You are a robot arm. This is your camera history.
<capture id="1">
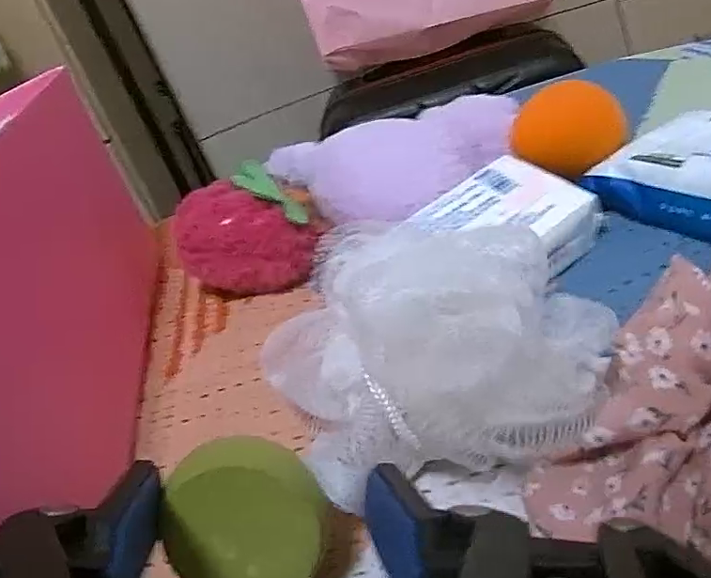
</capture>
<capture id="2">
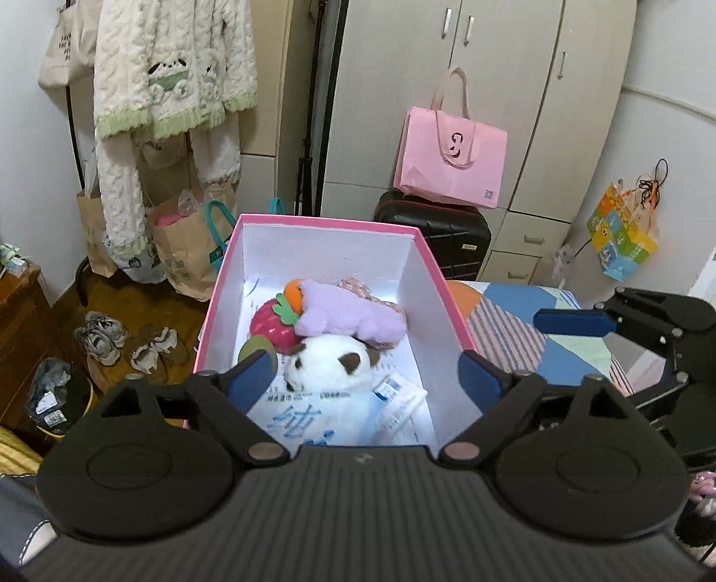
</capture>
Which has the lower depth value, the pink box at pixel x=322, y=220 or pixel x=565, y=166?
The pink box at pixel x=322, y=220

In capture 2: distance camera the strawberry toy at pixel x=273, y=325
31.7cm

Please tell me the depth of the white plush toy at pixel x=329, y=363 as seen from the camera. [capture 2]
25.8cm

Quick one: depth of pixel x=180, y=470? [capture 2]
4.9cm

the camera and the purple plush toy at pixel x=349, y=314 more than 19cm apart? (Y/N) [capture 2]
Y

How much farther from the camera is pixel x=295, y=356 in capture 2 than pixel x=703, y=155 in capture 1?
5.3cm

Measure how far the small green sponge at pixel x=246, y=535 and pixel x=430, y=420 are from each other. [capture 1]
4.5cm

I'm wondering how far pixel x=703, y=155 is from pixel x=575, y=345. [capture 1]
11.2cm

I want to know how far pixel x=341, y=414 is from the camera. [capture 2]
22.2cm

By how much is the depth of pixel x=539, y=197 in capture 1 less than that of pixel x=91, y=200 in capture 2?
64.4cm

